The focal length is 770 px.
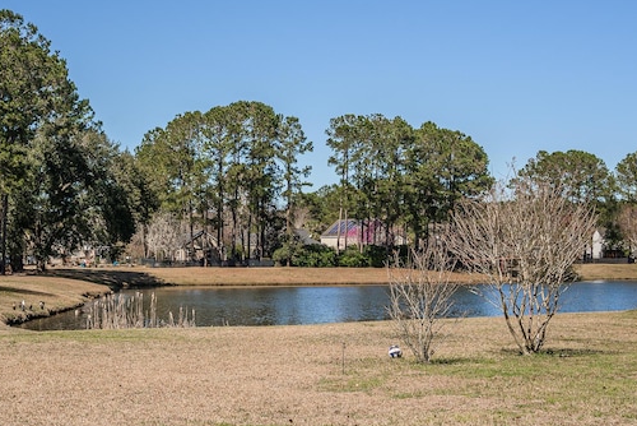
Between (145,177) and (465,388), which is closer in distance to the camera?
(465,388)

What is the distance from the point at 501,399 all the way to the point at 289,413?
3493 millimetres

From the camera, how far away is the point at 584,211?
23.6 m

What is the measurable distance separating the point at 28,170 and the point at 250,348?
40438 mm

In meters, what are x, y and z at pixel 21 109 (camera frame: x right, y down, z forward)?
(-22.44, -7.84, 57.38)

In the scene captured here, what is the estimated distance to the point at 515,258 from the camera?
1892 centimetres

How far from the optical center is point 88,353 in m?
18.6

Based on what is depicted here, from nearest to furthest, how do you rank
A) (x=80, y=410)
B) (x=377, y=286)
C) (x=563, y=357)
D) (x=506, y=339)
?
(x=80, y=410), (x=563, y=357), (x=506, y=339), (x=377, y=286)

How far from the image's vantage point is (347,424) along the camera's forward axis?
10882 millimetres

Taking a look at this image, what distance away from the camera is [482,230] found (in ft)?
68.1

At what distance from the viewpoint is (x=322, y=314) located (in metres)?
41.2

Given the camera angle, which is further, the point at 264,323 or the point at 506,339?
the point at 264,323

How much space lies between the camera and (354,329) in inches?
1047

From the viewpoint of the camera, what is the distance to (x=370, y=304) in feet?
156

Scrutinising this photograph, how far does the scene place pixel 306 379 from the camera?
15177 millimetres

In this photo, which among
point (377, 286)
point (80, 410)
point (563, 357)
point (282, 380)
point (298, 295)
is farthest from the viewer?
point (377, 286)

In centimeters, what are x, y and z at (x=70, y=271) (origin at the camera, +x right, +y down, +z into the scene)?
(-2168, 507, 6662)

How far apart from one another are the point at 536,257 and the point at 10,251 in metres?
49.7

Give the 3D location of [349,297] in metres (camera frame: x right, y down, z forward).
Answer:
(2.18, 5.93, 54.05)

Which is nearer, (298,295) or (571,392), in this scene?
(571,392)

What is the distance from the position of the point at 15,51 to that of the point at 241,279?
2950 cm

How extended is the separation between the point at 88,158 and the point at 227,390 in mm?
49968

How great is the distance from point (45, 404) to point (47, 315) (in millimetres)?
26756
